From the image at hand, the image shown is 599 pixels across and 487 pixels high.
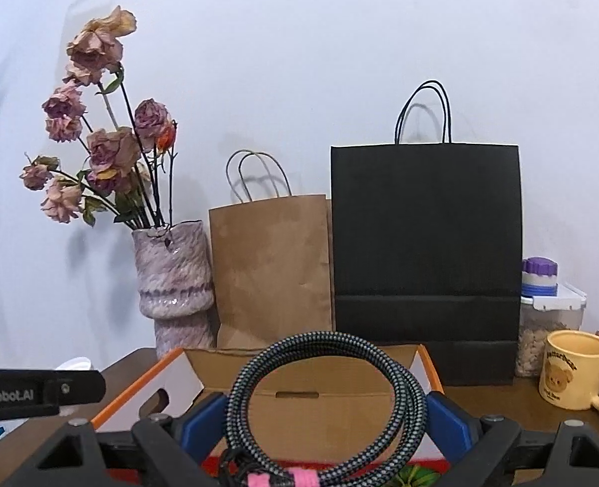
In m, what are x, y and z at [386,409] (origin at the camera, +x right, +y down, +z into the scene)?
(0.105, 0.200, 0.411)

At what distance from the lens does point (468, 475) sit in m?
0.056

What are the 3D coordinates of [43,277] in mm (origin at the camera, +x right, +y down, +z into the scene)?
(-693, 56, 826)

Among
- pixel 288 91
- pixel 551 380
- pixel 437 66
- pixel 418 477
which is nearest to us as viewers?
pixel 418 477

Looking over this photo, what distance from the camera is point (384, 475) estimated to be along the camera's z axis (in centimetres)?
10.1

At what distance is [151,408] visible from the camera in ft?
1.249

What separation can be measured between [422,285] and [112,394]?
490 millimetres

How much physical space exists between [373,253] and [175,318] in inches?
13.14

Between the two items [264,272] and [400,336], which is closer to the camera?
[400,336]

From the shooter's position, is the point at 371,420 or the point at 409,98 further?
the point at 409,98

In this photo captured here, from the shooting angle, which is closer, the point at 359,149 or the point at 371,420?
the point at 371,420

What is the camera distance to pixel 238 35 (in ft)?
2.004

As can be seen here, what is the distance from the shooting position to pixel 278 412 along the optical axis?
1.405 feet

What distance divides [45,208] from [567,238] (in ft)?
2.745

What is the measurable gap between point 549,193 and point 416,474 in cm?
49.7

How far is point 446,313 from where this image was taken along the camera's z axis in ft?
1.491

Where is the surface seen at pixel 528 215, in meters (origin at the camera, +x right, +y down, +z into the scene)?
(0.362, -0.060, 0.514)

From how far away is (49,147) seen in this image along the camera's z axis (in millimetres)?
771

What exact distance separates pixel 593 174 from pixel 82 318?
3.657 feet

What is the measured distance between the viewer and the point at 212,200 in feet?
2.157

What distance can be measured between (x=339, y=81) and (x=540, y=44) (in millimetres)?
360

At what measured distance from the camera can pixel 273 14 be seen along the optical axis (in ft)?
1.933

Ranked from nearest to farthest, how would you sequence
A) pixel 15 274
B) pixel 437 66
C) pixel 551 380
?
pixel 551 380, pixel 437 66, pixel 15 274
